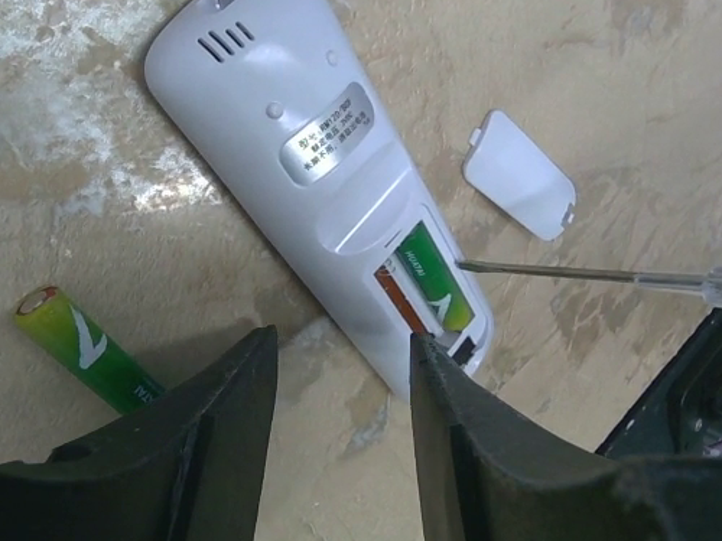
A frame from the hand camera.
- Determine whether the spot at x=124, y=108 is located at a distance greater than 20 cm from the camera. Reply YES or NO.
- NO
